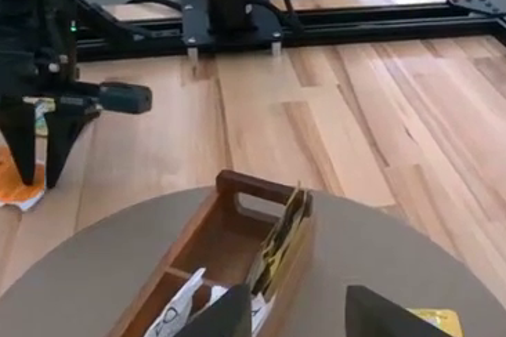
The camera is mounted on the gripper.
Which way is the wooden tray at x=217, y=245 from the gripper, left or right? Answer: left
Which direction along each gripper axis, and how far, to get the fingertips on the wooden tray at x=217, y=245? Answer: Left by 1.7 inches, down by 2.7 inches, forward by 7.9 inches.
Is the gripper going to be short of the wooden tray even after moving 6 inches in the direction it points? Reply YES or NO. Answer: YES.
